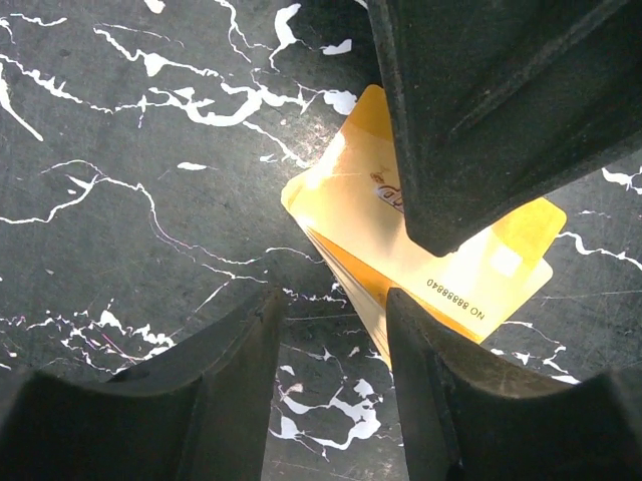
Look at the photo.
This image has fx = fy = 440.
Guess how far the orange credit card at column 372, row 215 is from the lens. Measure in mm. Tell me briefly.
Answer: The orange credit card at column 372, row 215 lies at roughly 152 millimetres from the camera.
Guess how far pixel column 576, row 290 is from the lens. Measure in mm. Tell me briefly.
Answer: Pixel column 576, row 290 lies at roughly 164 millimetres from the camera.
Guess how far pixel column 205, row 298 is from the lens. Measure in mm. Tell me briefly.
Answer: Pixel column 205, row 298 lies at roughly 168 millimetres from the camera.
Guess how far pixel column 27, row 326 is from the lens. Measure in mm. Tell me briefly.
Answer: Pixel column 27, row 326 lies at roughly 170 millimetres from the camera.
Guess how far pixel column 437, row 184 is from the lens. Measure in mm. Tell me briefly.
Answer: Pixel column 437, row 184 lies at roughly 102 millimetres from the camera.
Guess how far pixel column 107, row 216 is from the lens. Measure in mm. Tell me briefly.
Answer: Pixel column 107, row 216 lies at roughly 166 millimetres from the camera.
